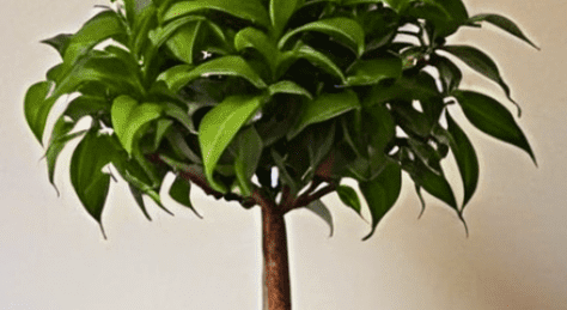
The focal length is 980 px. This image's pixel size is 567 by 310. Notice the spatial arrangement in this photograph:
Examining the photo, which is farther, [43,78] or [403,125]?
[43,78]

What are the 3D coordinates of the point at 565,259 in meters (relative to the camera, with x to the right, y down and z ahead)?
(0.33, 0.12, 1.15)

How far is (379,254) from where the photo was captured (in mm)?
1131

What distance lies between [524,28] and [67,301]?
61 centimetres

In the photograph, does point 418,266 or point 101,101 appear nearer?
point 101,101

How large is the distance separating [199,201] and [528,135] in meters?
0.38

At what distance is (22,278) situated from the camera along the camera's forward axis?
111 cm

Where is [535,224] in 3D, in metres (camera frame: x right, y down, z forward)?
(0.29, 0.08, 1.15)

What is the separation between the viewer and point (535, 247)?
1151 mm

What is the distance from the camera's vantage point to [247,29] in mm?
644

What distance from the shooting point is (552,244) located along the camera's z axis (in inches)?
45.4

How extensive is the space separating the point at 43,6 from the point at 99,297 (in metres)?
0.33

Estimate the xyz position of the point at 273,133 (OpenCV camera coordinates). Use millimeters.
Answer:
(-7, -14, 654)

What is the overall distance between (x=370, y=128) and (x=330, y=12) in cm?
8

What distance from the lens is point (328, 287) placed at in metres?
1.13

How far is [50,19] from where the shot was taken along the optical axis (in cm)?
109

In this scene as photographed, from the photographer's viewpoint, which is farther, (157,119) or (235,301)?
(235,301)

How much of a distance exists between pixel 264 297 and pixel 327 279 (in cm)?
36

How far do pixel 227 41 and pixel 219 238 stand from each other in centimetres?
49

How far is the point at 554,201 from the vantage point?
3.76 ft

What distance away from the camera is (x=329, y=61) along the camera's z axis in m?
0.63
